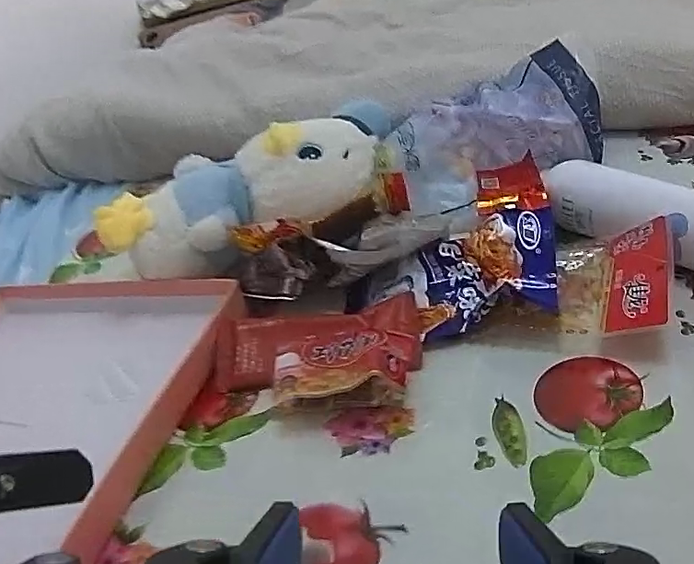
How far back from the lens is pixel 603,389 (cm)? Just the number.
39.5

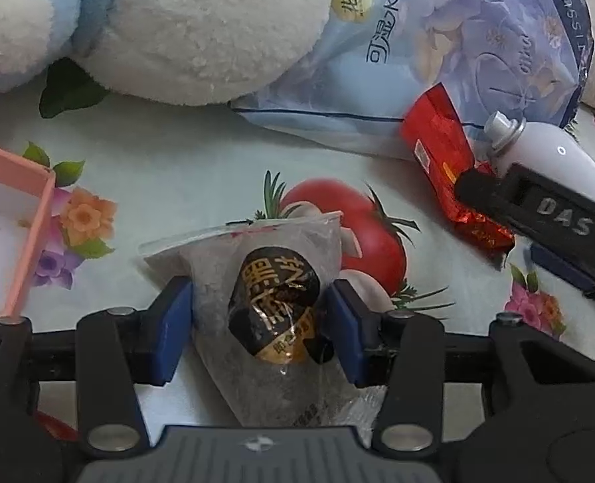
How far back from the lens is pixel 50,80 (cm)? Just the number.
19.0

